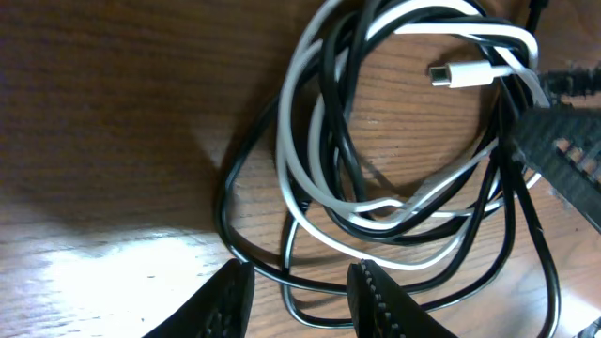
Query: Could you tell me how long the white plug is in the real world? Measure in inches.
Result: 1.3 inches or so.
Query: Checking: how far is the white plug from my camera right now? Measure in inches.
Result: 4.8 inches from the camera.
